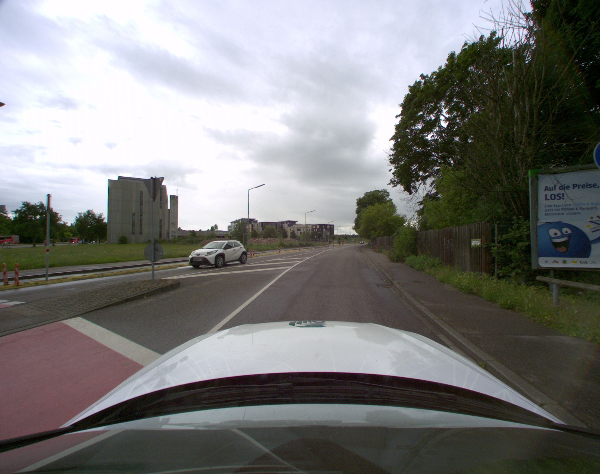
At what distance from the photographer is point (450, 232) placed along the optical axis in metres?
9.52

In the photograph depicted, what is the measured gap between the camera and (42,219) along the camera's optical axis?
5169cm

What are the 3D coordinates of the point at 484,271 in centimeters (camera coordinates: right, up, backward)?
(560, -110, -698)

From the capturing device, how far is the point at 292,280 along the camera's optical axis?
8353 millimetres

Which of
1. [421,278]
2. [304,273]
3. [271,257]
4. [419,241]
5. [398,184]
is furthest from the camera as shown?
[398,184]

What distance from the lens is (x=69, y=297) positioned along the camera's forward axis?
5.28 meters

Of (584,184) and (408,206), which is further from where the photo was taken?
(408,206)

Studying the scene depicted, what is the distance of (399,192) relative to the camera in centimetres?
2823

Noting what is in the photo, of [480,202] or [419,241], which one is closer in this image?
[480,202]

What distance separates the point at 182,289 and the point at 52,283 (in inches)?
207

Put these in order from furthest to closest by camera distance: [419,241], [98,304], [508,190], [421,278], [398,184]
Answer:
[398,184] > [419,241] > [421,278] > [508,190] > [98,304]

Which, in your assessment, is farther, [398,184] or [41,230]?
[41,230]

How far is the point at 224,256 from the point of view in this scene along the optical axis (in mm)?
12631

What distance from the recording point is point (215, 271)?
10.2 m

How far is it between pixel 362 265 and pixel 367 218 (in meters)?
28.7

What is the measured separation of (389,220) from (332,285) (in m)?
35.4

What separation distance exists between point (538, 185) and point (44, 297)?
42.6 feet

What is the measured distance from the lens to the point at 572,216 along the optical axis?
19.0 ft

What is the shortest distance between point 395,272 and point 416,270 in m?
1.38

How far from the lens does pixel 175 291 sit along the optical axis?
20.3 feet

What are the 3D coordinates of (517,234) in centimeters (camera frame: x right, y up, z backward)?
(597, 5, -630)

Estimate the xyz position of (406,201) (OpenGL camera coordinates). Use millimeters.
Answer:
(12542, 4086, -27444)

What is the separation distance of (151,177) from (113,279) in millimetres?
4408
